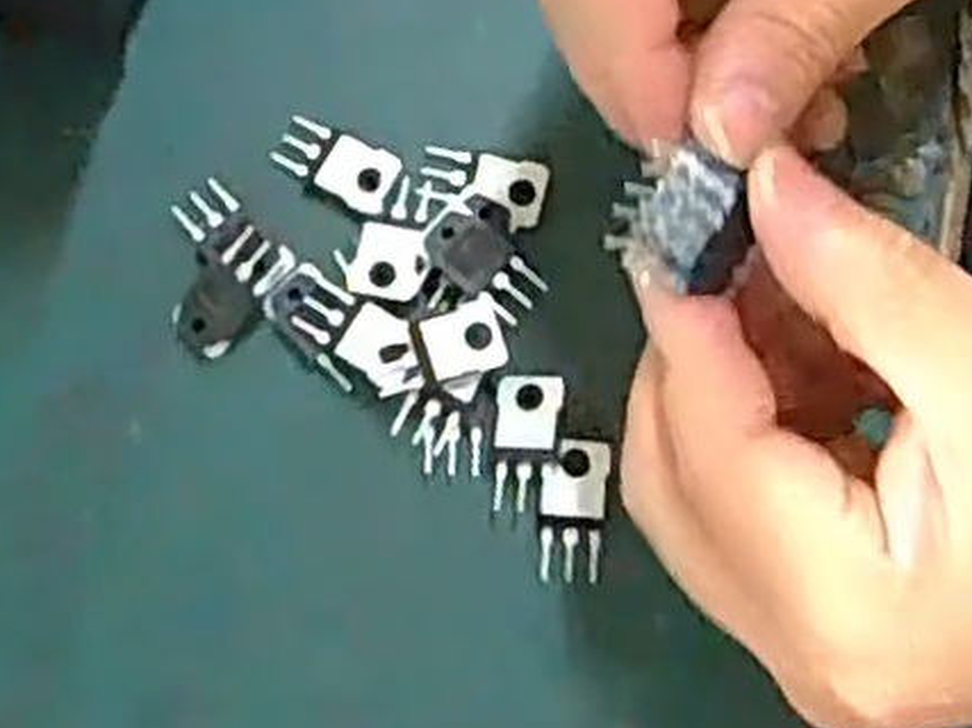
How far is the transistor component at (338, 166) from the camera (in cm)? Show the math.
Edges: (281, 137), (396, 194)
Actual size ≈ 3.1 cm
Size in pixels = √((396 - 281)² + (194 - 137)²) = 128 px
Focal length ≈ 1390 px
Distance = focal length · actual size / size in pixels = 1390 · 3.1 / 128 = 33.7 cm
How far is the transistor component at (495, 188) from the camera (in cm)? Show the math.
Edges: (425, 176), (547, 197)
Actual size ≈ 3.0 cm
Size in pixels = √((547 - 425)² + (197 - 176)²) = 124 px
Distance = focal length · actual size / size in pixels = 1390 · 3.0 / 124 = 33.6 cm
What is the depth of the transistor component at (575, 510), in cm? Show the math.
Edges: (580, 438), (564, 580)
Actual size ≈ 3.2 cm
Size in pixels = √((580 - 564)² + (580 - 438)²) = 143 px
Distance = focal length · actual size / size in pixels = 1390 · 3.2 / 143 = 31.1 cm
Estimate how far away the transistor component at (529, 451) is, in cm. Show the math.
Edges: (532, 374), (520, 511)
Actual size ≈ 3.1 cm
Size in pixels = √((532 - 520)² + (511 - 374)²) = 138 px
Distance = focal length · actual size / size in pixels = 1390 · 3.1 / 138 = 31.2 cm
